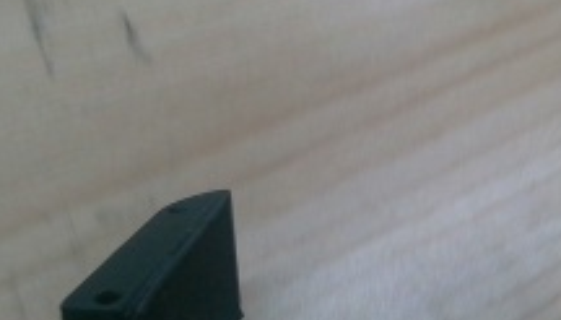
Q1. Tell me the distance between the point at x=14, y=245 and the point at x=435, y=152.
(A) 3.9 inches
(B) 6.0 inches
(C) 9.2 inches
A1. (A) 3.9 inches

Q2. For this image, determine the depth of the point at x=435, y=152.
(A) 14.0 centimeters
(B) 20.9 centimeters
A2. (A) 14.0 centimeters

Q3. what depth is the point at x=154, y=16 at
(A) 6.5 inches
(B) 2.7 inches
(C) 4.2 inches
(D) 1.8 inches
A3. (A) 6.5 inches

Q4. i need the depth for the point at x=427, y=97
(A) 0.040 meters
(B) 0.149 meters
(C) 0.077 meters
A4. (B) 0.149 meters

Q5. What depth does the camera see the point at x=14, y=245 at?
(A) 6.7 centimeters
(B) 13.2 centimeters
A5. (B) 13.2 centimeters

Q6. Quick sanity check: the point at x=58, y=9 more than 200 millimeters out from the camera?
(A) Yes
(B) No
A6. (B) No

